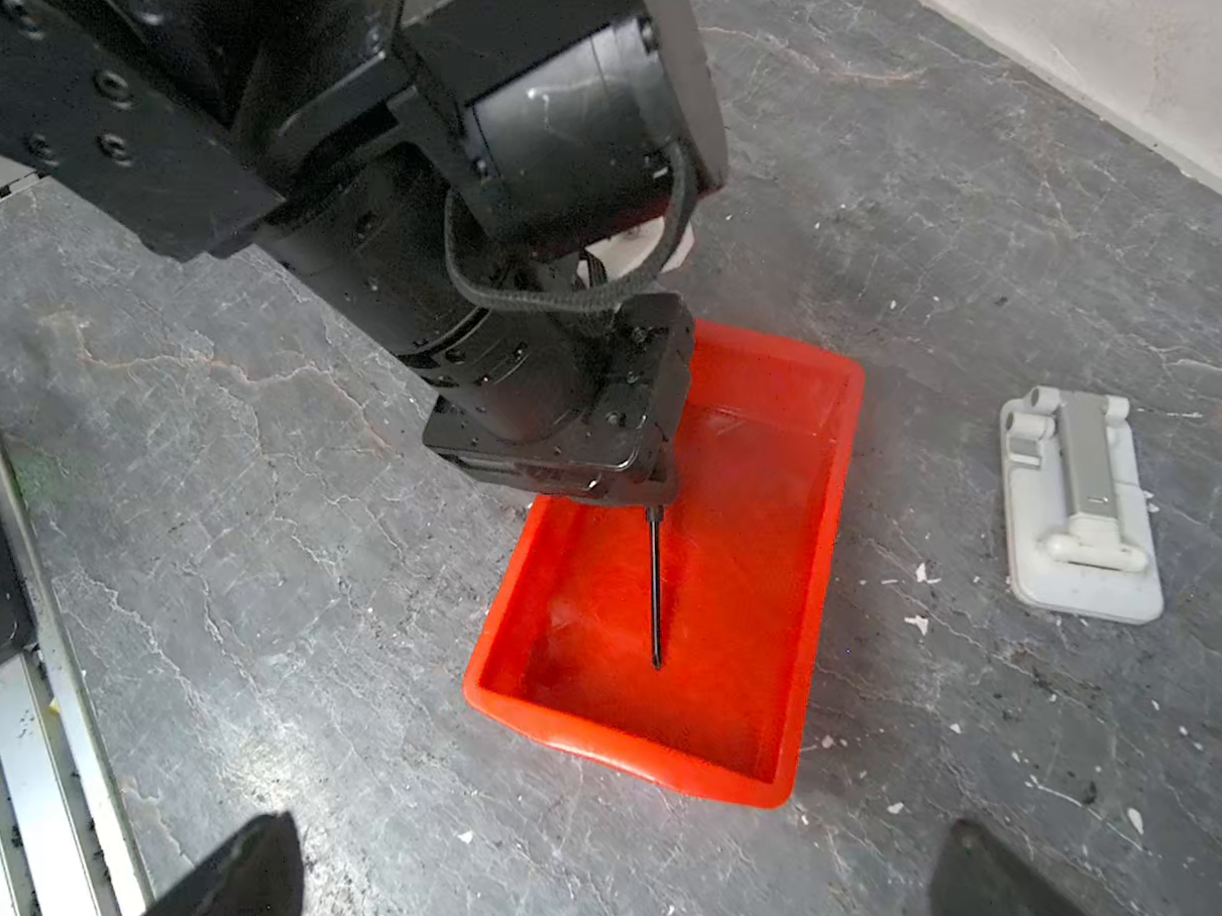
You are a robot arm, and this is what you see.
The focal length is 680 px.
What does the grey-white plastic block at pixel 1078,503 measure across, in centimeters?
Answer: It's about 7.1 centimeters across.
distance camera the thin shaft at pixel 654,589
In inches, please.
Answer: 12.8 inches from the camera.
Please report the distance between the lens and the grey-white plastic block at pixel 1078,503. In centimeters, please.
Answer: Close to 32.7 centimeters.
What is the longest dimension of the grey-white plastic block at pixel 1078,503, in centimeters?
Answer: It's 10.8 centimeters long.
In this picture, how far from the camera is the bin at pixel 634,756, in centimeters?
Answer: Looks like 25.7 centimeters.
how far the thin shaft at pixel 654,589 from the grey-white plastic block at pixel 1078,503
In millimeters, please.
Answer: approx 209 millimeters
